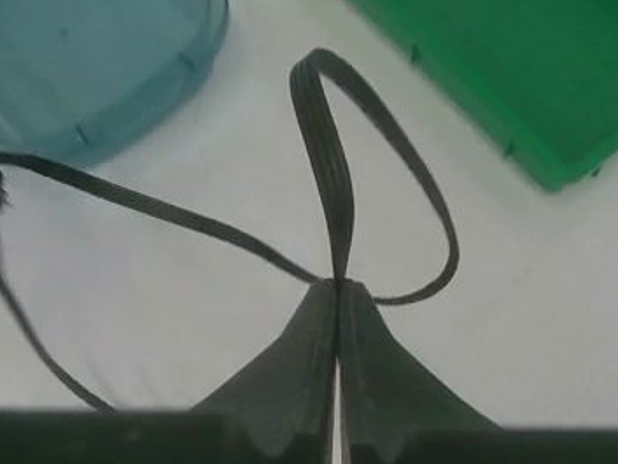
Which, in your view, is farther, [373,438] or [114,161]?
[114,161]

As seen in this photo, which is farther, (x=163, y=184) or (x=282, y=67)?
(x=282, y=67)

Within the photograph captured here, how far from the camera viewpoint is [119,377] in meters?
0.531

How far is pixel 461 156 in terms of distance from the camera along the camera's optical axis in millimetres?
583

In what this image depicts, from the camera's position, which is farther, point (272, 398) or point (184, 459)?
point (272, 398)

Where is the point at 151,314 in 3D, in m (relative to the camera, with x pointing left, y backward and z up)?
(0.125, -0.550, -0.065)

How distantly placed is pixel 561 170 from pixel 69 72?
45.6 cm

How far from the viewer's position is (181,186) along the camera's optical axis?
1.953 ft

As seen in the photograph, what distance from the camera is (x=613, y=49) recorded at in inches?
24.06

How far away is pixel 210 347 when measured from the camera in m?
0.533

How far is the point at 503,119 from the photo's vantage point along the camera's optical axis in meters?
0.530

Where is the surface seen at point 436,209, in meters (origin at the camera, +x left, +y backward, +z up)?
(-0.107, -0.564, 0.019)

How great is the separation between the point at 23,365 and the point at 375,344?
504mm

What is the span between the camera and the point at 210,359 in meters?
0.530

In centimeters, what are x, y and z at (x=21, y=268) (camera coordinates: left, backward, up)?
(23.9, -57.8, -3.1)

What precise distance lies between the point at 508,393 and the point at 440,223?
0.145m

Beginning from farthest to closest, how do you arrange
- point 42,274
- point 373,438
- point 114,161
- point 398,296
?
point 114,161
point 42,274
point 398,296
point 373,438

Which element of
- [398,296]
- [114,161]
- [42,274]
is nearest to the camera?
[398,296]

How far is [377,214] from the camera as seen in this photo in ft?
1.860

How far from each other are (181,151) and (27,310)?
0.184 meters

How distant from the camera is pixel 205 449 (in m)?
0.035

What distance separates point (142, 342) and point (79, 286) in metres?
0.076
